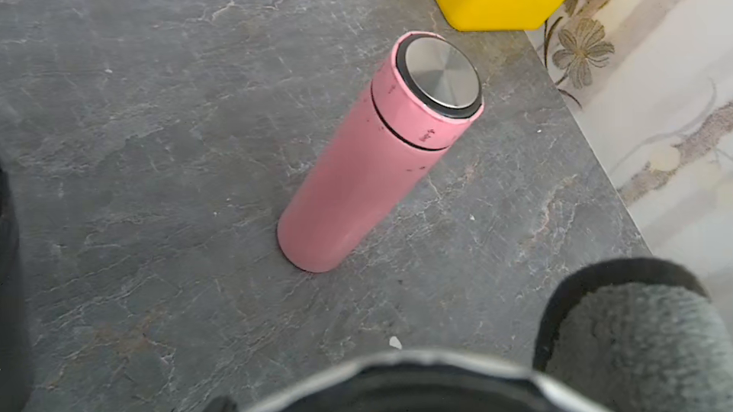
Prompt: What's the camera depth reading for the pink bottle?
Response: about 28.0 centimeters

Prompt: Check whether the width of the pink bottle is under 2 centimeters. Write 1 for yes and 0 for no.
Response: 0

